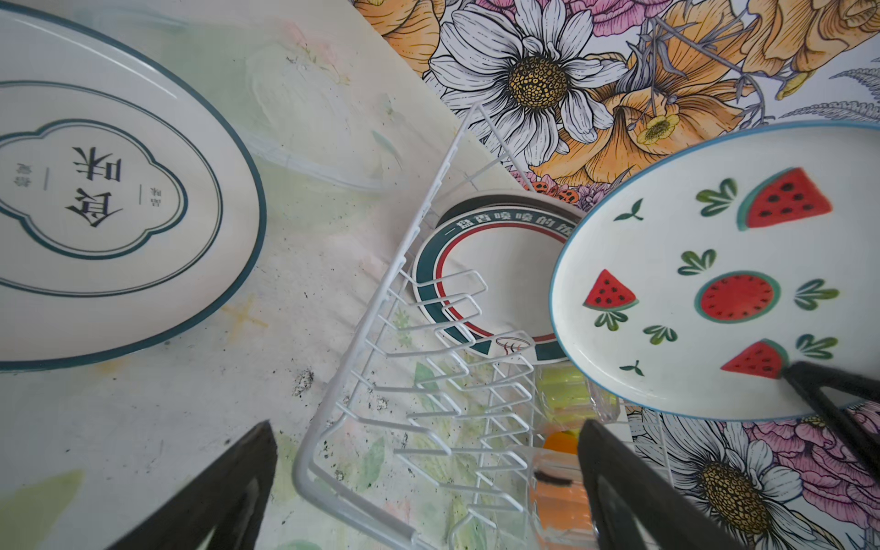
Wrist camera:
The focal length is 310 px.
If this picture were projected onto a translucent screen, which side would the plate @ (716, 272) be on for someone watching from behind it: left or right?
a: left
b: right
a
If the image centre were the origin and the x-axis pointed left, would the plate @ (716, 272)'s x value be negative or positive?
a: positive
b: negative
b
